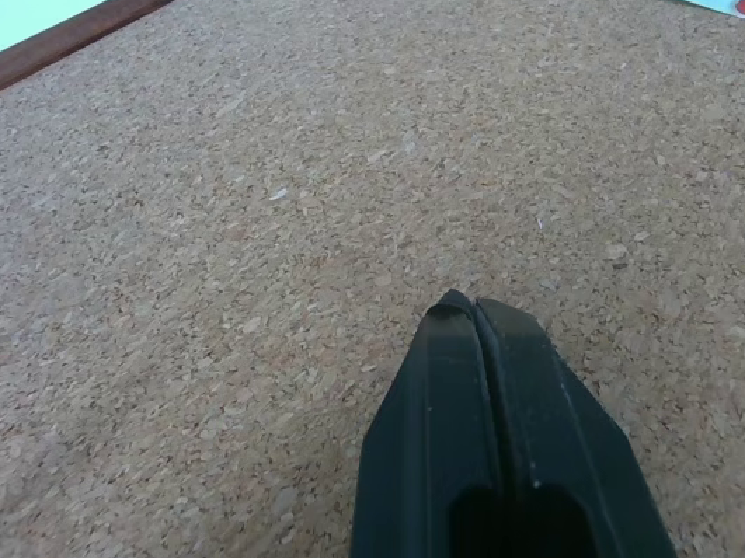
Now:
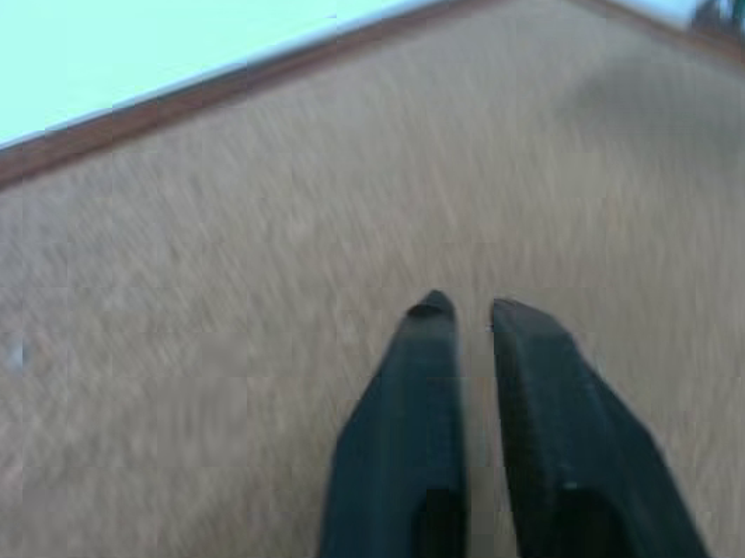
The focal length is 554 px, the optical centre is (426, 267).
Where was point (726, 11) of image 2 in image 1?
out of view
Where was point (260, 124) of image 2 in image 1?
[199, 23]
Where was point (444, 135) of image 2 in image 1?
out of view
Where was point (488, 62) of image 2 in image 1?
out of view
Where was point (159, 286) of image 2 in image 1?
[102, 184]
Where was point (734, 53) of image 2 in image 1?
out of view
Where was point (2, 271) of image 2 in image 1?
out of view
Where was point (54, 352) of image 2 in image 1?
[3, 256]
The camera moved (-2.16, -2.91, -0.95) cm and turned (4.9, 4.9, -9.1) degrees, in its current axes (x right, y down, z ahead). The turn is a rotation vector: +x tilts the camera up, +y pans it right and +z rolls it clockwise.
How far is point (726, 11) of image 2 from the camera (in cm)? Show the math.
In image 1: out of view, so can't triangulate
Depth by eye: about 30.4 cm
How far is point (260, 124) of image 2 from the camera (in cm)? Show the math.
In image 1: (199, 23)
Lens distortion: small
Without the rotation = (199, 23) rotated by (-4.9, -4.9, 9.1) degrees = (190, 34)
Shift in y = 34 - 124 = -90 px
Pixels from centre = 34 - 267 = -233 px
Depth = (focal length * move down - pixels from centre * move ahead) / shift = (554 * (-2.91) - (-233) * (-0.95)) / (-90) = (-1612.14 - 221.35) / (-90) = -1833.49 / (-90) = 20.4 cm
